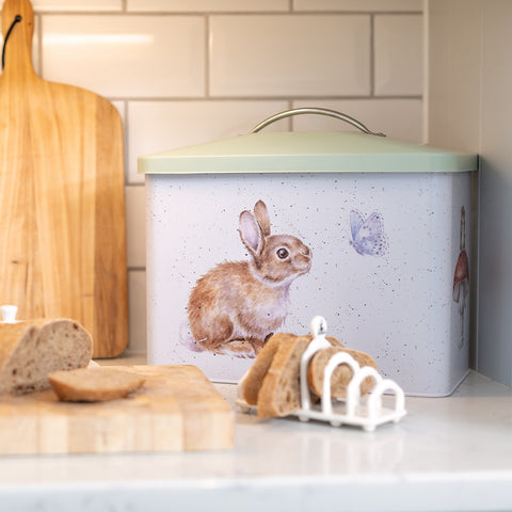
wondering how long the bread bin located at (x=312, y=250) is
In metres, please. I'd put the bread bin located at (x=312, y=250) at 0.332 metres.
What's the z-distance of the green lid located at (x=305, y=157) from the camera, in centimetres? Approximately 117.7 centimetres.
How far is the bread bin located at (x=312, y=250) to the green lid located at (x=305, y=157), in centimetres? That's roughly 9.6 centimetres.
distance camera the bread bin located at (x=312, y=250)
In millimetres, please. About 1188 millimetres from the camera.
